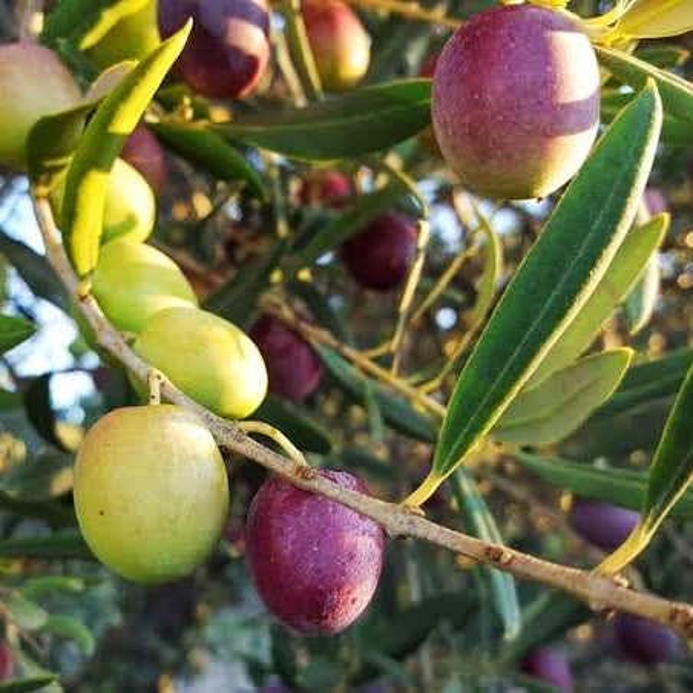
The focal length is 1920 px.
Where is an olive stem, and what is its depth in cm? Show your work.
Position in the image: (275, 437)
Edge pixels: (236, 422), (308, 465)
Size in pixels = √((308 − 236)² + (465 − 422)²) = 84 px
Real size ≈ 1.0 cm
Distance from the camera = focal length × real size ÷ size in pixels = 1920 × 1.0 ÷ 84 = 22.9 cm
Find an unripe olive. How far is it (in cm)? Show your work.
Position in the image: (515, 101)
Edge pixels: (505, 198), (528, 5)
Size in pixels = √((528 − 505)² + (198 − 5)²) = 194 px
Real size ≈ 2.4 cm
Distance from the camera = focal length × real size ÷ size in pixels = 1920 × 2.4 ÷ 194 = 23.8 cm
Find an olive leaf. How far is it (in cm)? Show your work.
Position in the image: (552, 281)
Edge pixels: (417, 505), (656, 94)
Size in pixels = √((656 − 417)² + (505 − 94)²) = 475 px
Real size ≈ 5.7 cm
Distance from the camera = focal length × real size ÷ size in pixels = 1920 × 5.7 ÷ 475 = 23.0 cm
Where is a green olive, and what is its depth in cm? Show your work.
Position in the image: (151, 492)
Edge pixels: (141, 407), (160, 581)
Size in pixels = √((160 − 141)² + (581 − 407)²) = 175 px
Real size ≈ 2.1 cm
Distance from the camera = focal length × real size ÷ size in pixels = 1920 × 2.1 ÷ 175 = 23.0 cm
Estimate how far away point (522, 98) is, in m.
0.235
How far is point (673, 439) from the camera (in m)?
0.233
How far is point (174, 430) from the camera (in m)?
0.227
